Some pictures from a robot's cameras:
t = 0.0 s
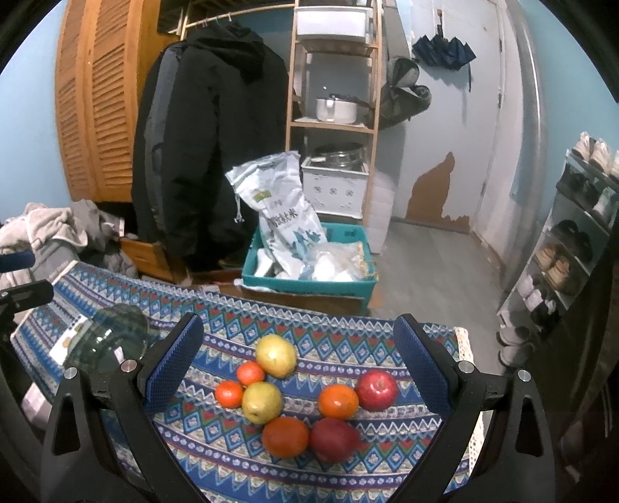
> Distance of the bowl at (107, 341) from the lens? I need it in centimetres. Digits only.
36.9
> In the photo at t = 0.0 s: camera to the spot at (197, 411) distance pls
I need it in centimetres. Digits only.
29.5
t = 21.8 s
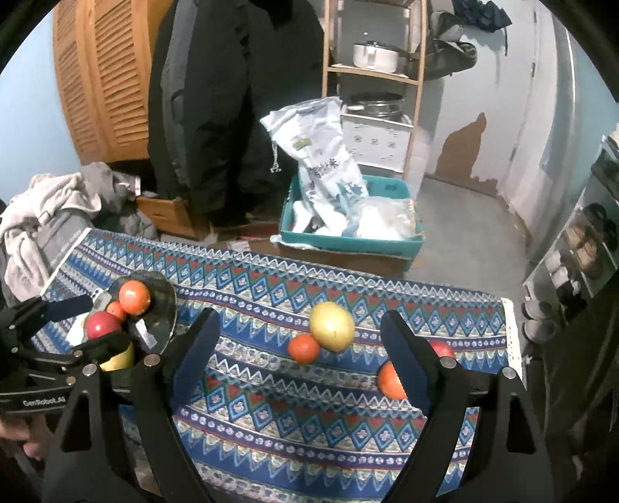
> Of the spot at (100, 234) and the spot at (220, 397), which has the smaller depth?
spot at (220, 397)
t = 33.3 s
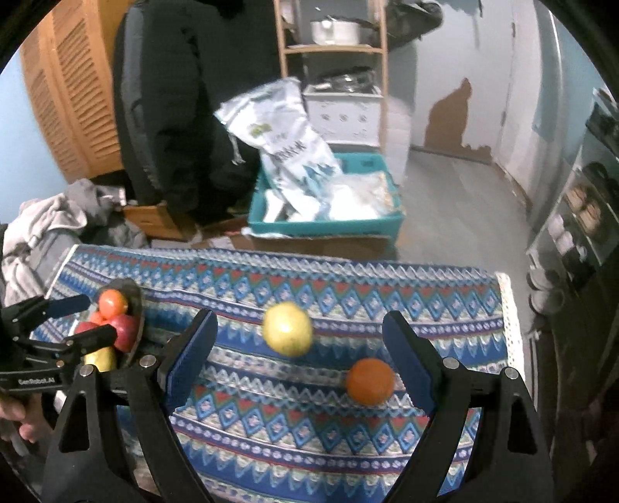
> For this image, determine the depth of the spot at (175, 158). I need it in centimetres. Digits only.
52.8
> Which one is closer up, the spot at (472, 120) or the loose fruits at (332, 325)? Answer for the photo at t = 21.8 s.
loose fruits at (332, 325)
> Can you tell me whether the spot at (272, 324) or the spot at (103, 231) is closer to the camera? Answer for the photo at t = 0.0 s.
spot at (272, 324)
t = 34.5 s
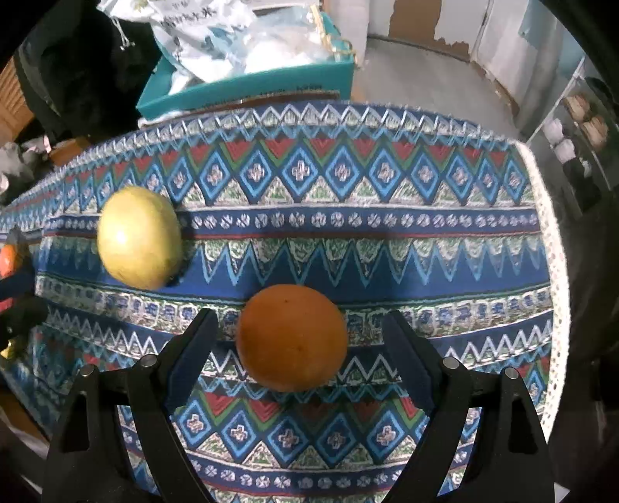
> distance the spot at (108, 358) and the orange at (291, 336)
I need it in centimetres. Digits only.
18.5
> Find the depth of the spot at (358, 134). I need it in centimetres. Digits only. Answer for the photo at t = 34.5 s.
18.1
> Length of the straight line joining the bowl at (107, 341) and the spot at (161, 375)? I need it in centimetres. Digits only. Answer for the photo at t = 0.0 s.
50.5
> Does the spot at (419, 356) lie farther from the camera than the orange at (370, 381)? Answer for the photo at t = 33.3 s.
No.
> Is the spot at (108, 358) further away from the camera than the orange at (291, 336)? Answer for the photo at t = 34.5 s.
Yes.
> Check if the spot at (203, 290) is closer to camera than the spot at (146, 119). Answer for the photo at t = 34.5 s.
Yes.
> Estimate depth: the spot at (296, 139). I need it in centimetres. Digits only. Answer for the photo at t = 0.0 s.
86.4
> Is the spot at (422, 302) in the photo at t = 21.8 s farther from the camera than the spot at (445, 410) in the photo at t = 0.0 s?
Yes.
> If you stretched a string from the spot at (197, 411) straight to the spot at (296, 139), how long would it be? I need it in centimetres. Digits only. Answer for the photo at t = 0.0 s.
90.7
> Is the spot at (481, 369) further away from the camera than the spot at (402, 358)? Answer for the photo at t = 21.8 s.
Yes.
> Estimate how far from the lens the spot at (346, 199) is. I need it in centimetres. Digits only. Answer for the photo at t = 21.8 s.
58.3
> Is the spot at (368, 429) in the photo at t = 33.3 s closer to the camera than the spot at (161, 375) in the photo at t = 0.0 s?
No.
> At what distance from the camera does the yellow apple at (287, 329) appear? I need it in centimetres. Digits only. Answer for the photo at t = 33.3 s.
29.4
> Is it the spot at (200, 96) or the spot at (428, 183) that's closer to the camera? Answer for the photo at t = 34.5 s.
spot at (428, 183)
